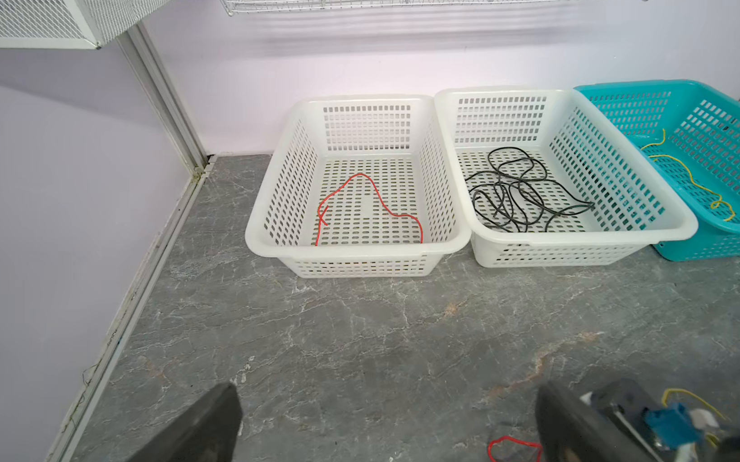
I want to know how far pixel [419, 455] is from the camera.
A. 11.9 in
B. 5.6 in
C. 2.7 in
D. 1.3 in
A. 11.9 in
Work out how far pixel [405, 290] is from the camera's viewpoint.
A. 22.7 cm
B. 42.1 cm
B. 42.1 cm
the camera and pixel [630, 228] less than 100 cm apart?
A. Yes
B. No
A. Yes
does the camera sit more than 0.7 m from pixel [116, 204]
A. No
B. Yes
A. No
